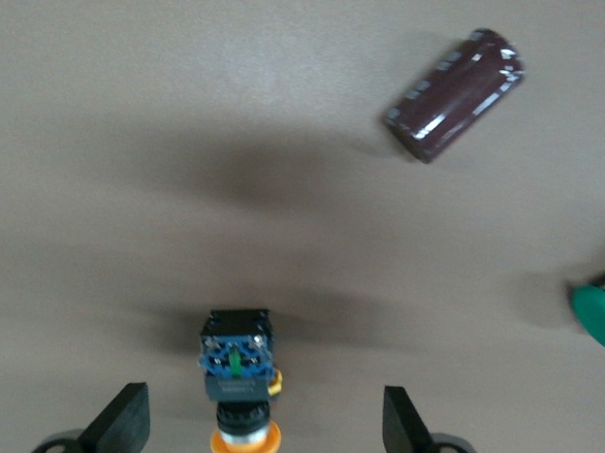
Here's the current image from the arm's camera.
Query: If someone behind the camera can't find the dark little cylinder at column 482, row 69, should I say check to the right or left of the green-capped button at column 597, row 306?
A: left B: right
Result: A: left
Query: Between the dark little cylinder at column 482, row 69 and the green-capped button at column 597, row 306, which has the larger pixel column number, counting from the image's left edge: the green-capped button at column 597, row 306 or the dark little cylinder at column 482, row 69?
A: the green-capped button B: the dark little cylinder
Result: A: the green-capped button
